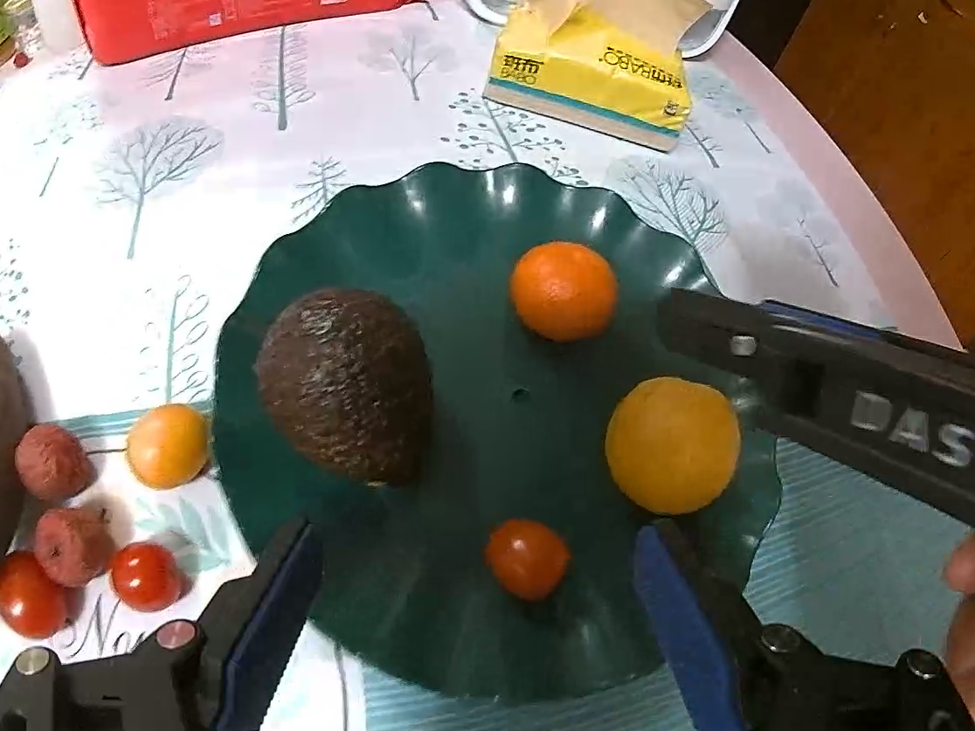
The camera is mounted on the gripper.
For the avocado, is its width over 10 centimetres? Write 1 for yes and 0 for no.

0

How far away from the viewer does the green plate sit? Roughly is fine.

25 centimetres

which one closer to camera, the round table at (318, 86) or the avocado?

the avocado

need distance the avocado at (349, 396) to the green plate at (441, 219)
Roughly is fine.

12 centimetres

